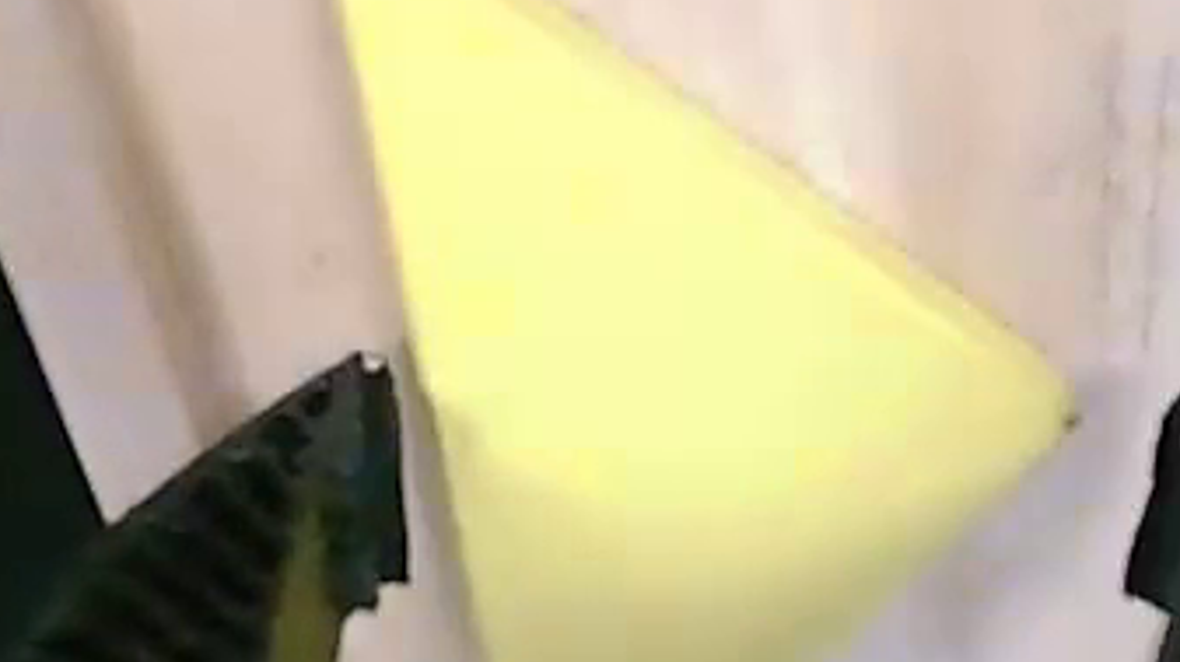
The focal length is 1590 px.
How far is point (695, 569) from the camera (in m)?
0.147
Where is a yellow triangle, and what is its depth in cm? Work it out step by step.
Location: (642, 369)
Opposite edges: (421, 400), (947, 284)
Size in the image = sqrt((947 - 421)^2 + (400 - 284)^2) = 539 px
Actual size ≈ 4.7 cm
Distance from the camera = focal length * actual size / size in the image = 1590 * 4.7 / 539 = 13.9 cm
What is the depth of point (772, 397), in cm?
13.9
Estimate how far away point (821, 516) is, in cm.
14.4
